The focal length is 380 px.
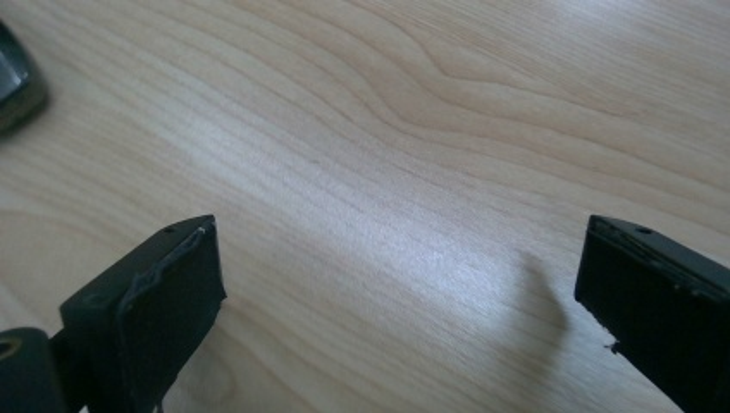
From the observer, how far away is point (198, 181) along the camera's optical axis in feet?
0.392

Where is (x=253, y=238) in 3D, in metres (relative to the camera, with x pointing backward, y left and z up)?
(-0.113, 0.033, -0.010)

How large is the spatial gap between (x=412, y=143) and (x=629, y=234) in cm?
6.8

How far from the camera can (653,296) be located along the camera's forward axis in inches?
2.64

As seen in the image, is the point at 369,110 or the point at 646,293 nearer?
the point at 646,293

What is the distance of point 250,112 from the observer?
129 mm

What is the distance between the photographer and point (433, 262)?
11.0 centimetres

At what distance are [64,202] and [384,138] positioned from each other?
104 millimetres

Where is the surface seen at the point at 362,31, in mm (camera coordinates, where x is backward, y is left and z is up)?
(-142, 1, 66)

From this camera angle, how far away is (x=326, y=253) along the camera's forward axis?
0.364 ft

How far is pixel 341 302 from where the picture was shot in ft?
0.348

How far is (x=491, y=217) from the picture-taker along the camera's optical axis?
0.115 meters

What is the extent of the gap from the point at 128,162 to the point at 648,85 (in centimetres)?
18.2

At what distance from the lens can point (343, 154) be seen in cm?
12.3

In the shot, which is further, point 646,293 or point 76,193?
point 76,193

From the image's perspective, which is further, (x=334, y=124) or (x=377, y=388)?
(x=334, y=124)

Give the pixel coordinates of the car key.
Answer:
[16, 81]

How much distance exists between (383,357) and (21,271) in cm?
10.8
